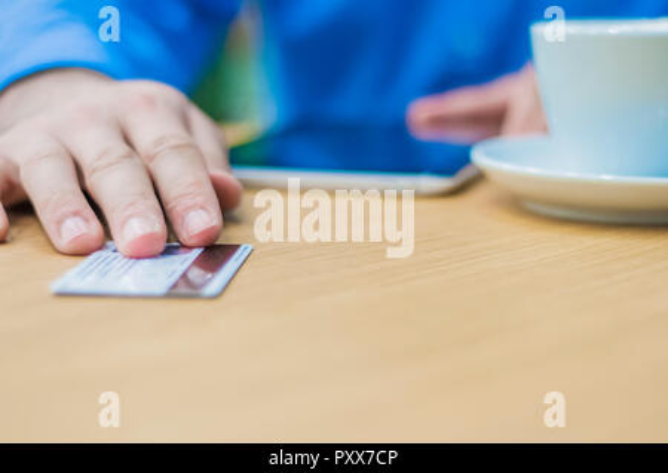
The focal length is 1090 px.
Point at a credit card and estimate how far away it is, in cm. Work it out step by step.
Pixel: (156, 273)
Opposite edges: (52, 283), (245, 260)
Size in the image = √((245 - 52)² + (283 - 260)²) = 194 px
Physical size ≈ 8.3 cm
Distance from the camera = focal length × physical size / size in the image = 1090 × 8.3 / 194 = 46.6 cm
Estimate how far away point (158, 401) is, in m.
0.37
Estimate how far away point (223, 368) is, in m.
0.39
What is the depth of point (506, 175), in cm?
55.3
